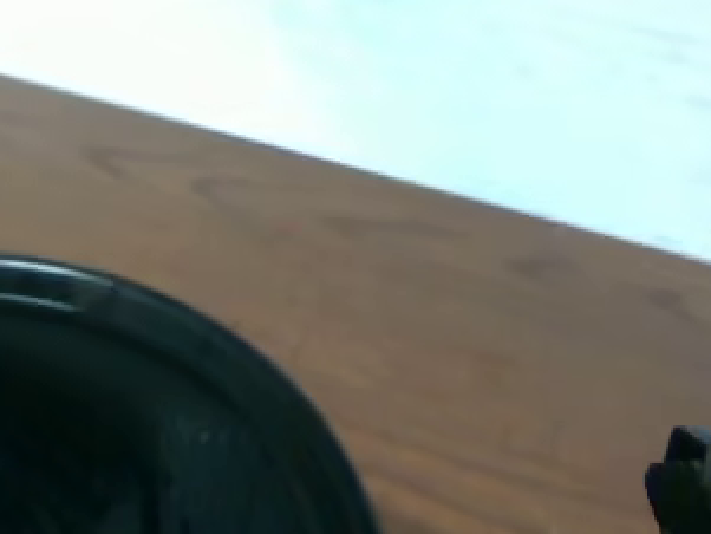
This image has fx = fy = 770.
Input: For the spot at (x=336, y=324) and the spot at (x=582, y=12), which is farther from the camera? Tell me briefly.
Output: The spot at (x=582, y=12) is farther.
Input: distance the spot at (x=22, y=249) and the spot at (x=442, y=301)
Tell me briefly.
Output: The distance is about 25.5 centimetres.
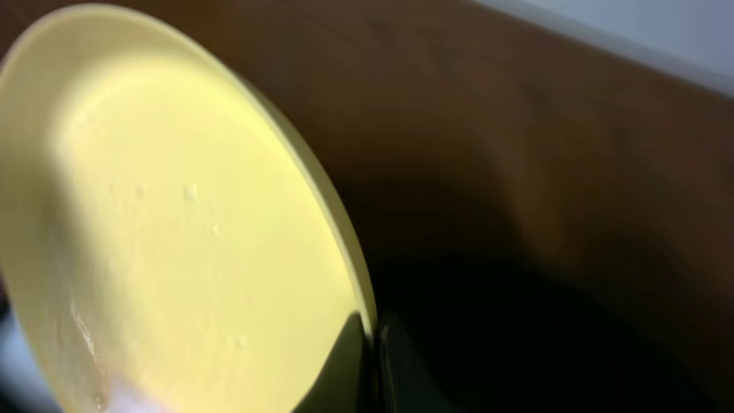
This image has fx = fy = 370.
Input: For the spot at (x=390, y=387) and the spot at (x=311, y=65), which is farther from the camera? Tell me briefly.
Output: The spot at (x=311, y=65) is farther.
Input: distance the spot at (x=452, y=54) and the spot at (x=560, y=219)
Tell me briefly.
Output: The distance is about 21.8 centimetres.
